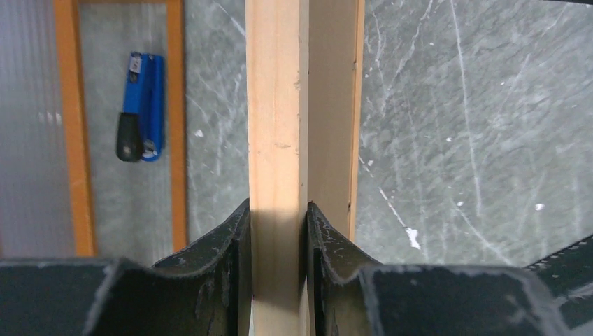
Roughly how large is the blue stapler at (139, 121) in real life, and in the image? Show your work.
Actual span ≈ 14.1 cm
Opposite edges: (138, 160), (142, 54)
Apparent span = √((142 − 138)² + (160 − 54)²) = 106 px
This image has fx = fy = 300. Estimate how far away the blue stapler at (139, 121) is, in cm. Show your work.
Distance = focal length × actual span / apparent span = 300 × 14.1 / 106 = 39.9 cm
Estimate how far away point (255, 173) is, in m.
0.11
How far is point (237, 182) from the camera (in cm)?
46.7
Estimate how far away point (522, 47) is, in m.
0.39
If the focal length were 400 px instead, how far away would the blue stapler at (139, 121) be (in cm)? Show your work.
Distance = focal length × actual span / apparent span = 400 × 14.1 / 106 = 53.2 cm
